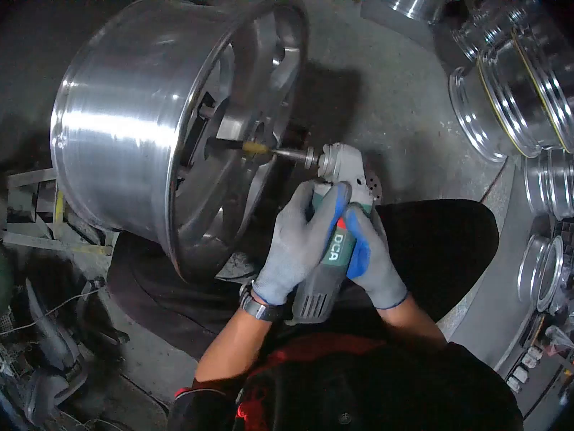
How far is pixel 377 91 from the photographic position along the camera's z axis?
0.685m

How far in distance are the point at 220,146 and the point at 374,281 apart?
28.0 centimetres

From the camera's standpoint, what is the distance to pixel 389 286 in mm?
277

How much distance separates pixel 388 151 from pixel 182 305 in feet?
2.473

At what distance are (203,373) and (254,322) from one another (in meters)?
0.136

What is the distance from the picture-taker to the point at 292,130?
2.015ft

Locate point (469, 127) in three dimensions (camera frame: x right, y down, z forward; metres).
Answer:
(0.797, -0.390, 0.654)

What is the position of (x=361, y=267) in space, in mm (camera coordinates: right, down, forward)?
(102, 71, 282)

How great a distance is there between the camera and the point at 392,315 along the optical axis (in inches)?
11.22

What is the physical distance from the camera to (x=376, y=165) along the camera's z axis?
0.699 meters

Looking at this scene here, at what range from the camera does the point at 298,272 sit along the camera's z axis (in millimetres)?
251

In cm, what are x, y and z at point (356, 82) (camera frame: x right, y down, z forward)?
(26.2, -49.7, 68.6)

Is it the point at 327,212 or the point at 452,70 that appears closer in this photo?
the point at 327,212

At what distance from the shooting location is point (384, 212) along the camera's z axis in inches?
18.51

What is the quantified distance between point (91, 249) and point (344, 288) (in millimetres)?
1070

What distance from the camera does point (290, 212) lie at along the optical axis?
0.278m

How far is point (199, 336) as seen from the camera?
0.312m

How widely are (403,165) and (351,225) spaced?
0.607m

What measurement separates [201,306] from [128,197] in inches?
7.98
